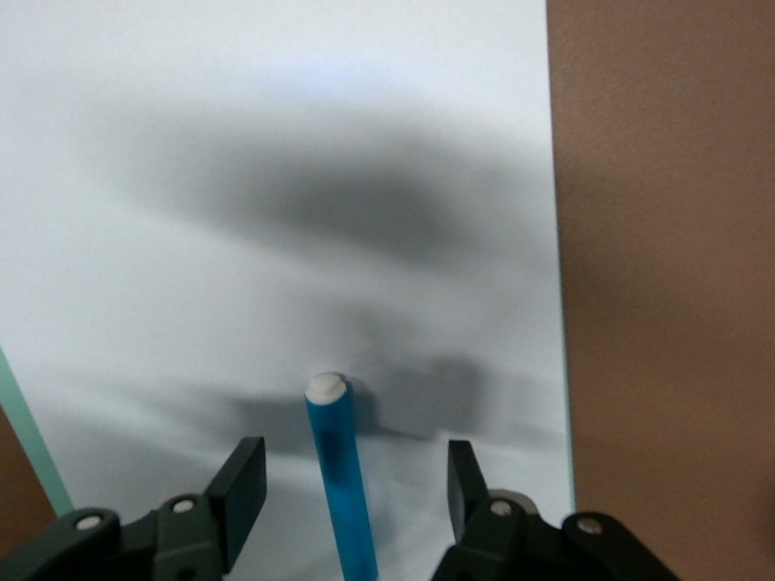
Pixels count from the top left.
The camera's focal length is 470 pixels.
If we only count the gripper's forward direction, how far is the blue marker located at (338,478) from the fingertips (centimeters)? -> 1.3
